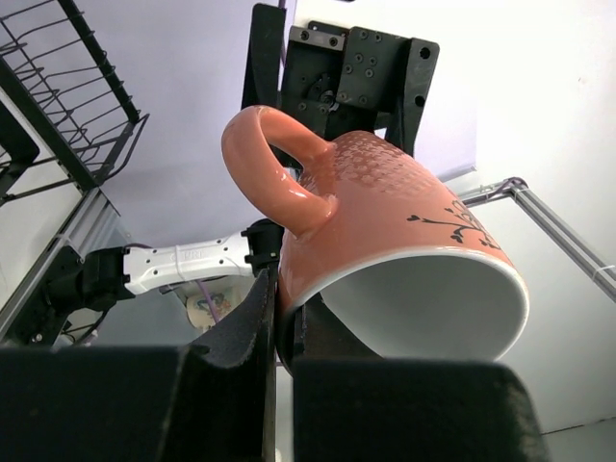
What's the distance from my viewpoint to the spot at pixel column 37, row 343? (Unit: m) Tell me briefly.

0.557 meters, roughly.

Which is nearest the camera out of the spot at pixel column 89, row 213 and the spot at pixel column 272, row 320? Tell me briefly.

The nearer one is the spot at pixel column 272, row 320.

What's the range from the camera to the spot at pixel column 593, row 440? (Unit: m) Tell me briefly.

About 2.045 meters.

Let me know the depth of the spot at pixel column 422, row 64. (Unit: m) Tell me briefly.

0.243 meters from the camera.

